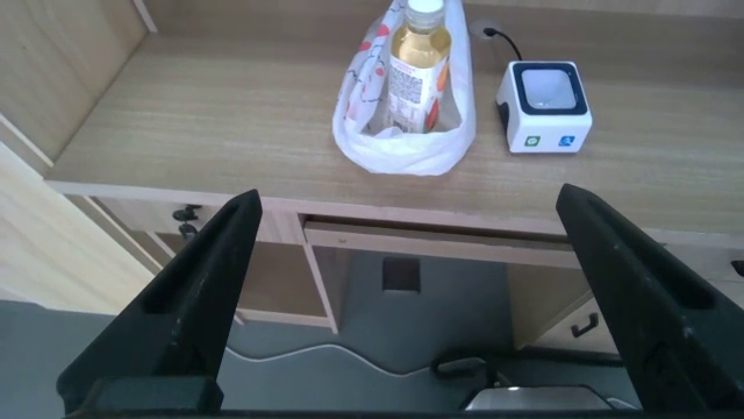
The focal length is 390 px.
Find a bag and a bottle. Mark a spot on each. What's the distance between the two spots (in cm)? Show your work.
Bag: at (391, 151), depth ≈ 42.1 cm
Bottle: at (422, 40), depth ≈ 40.6 cm
Gap across the image ≈ 12.0 cm
Depth gap = 42.1 - 40.6 = 1.5 cm
Total distance = √(gap across the image² + depth gap²) = √(12.0² + 1.5²) = 12.1 cm
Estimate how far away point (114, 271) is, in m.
0.785
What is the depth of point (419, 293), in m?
1.156
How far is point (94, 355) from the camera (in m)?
0.072
